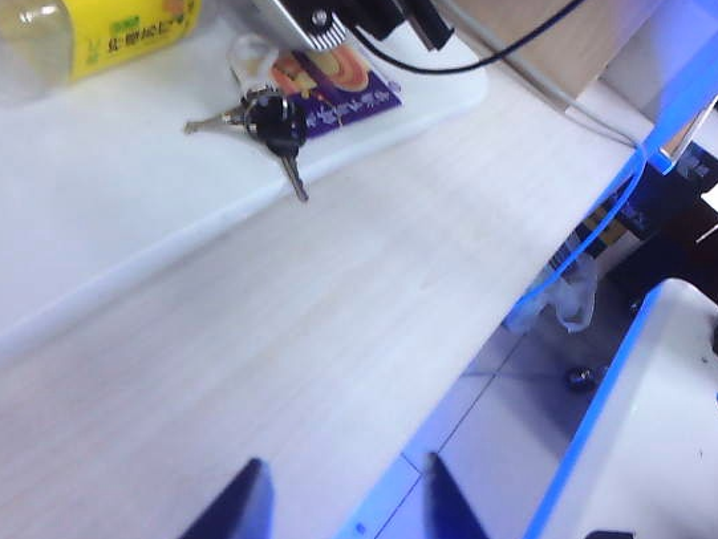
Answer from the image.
Q: Compared with the jaws, is the bottle located at (74, 4) on the left or the right?
A: left
Q: Need the vertical delta between the gripper's pointing axis and the bottle located at (74, 4) in tool coordinates.
A: up by 3.6 cm
Q: What is the projected distance from the fingertips to the bottle located at (74, 4) along the approach direction?
A: 22.7 cm
